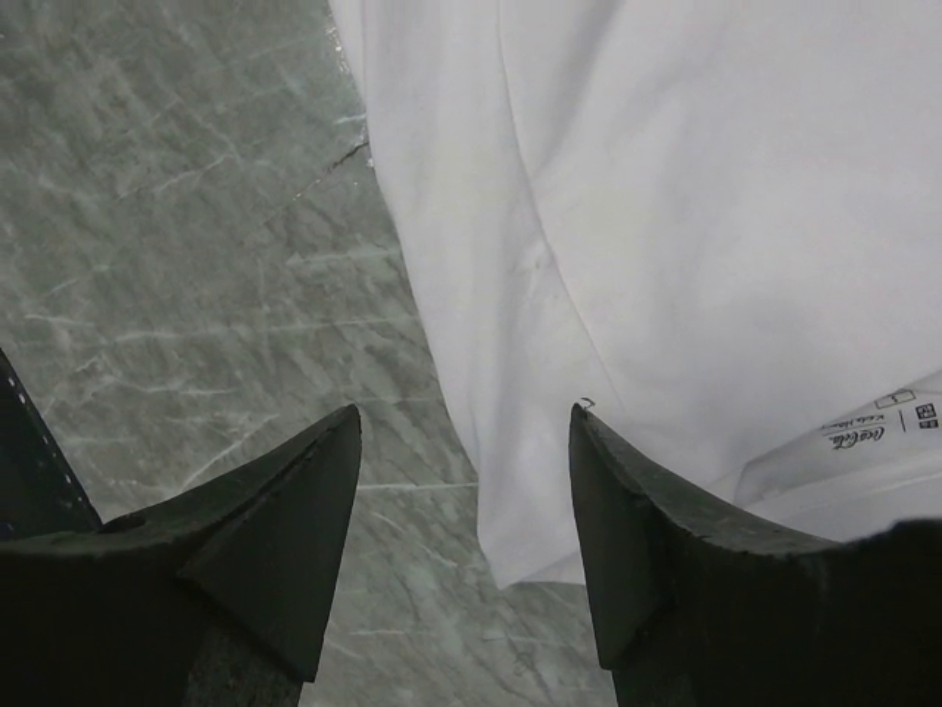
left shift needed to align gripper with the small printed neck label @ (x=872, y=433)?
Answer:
No.
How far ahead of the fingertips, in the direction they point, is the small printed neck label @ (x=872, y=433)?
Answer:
24 millimeters.
